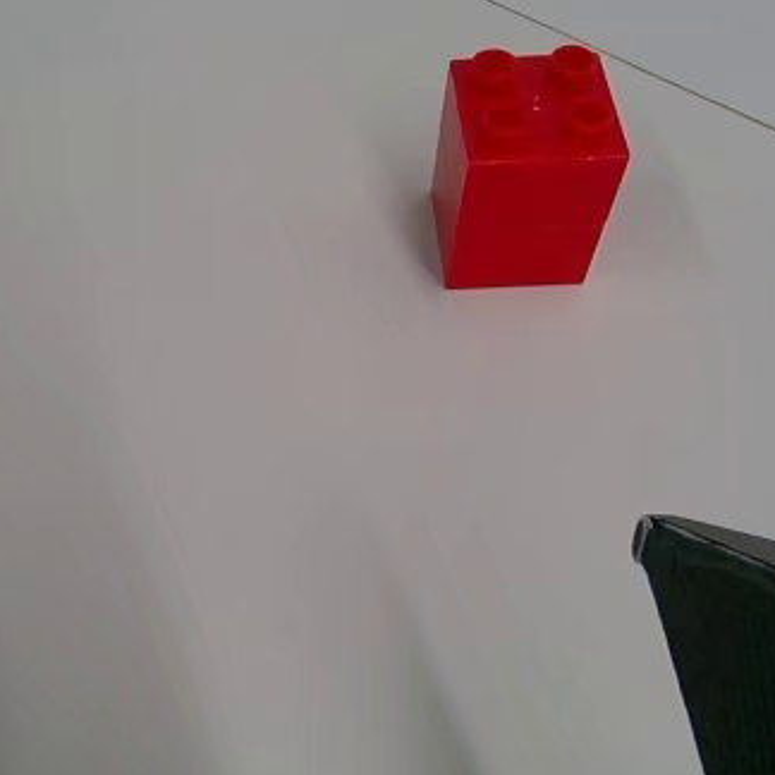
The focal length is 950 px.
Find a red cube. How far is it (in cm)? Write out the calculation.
Location: (534, 142)
Edge pixels: (531, 56), (531, 283)
Apparent size = 283 - 56 = 227 px
Real size ≈ 4.7 cm
Depth = focal length * real size / apparent size = 950 * 4.7 / 227 = 19.7 cm
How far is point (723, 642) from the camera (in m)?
0.084
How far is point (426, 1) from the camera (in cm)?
26.4
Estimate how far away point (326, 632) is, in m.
0.166
